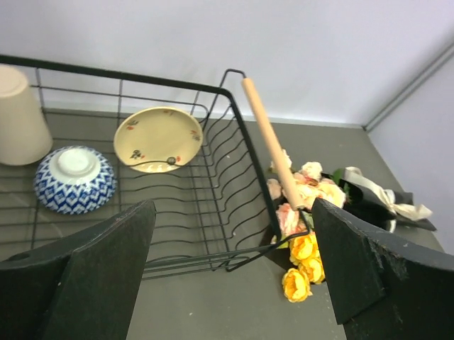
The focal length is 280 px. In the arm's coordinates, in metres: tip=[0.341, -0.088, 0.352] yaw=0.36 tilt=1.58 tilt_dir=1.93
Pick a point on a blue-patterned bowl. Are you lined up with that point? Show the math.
Blue-patterned bowl: pixel (74, 182)
Spot straight below the gripper: (150, 327)
Gap right in the picture ≈ -0.151 m
Gap up in the picture ≈ 0.166 m
Picture right, in the arm's axes = (cos(yaw), sin(yaw)) = (cos(0.36), sin(0.36)) = (0.936, 0.352)
Picture up, in the arm's axes = (-sin(yaw), cos(yaw)) = (-0.352, 0.936)
Move = gap right · picture right + gap up · picture up = -0.151 · (0.936, 0.352) + 0.166 · (-0.352, 0.936) = (-0.200, 0.102) m
New position = tip + move = (0.341, -0.088) + (-0.200, 0.102) = (0.141, 0.014) m
Length of the move = √((-0.200)² + 0.102²) = 0.225 m
Lined up (within 0.02 m)? 0.225 ≥ 0.02, so no
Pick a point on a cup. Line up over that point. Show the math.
Cup: pixel (25, 138)
Spot straight below the gripper: (150, 327)
Gap right in the picture ≈ -0.238 m
Gap up in the picture ≈ 0.220 m
Picture right, in the arm's axes = (cos(yaw), sin(yaw)) = (cos(0.36), sin(0.36)) = (0.936, 0.352)
Picture up, in the arm's axes = (-sin(yaw), cos(yaw)) = (-0.352, 0.936)
Move = gap right · picture right + gap up · picture up = -0.238 · (0.936, 0.352) + 0.220 · (-0.352, 0.936) = (-0.300, 0.122) m
New position = tip + move = (0.341, -0.088) + (-0.300, 0.122) = (0.041, 0.034) m
Length of the move = √((-0.300)² + 0.122²) = 0.324 m
Lined up already (within 0.02 m)? 0.324 ≥ 0.02, so no
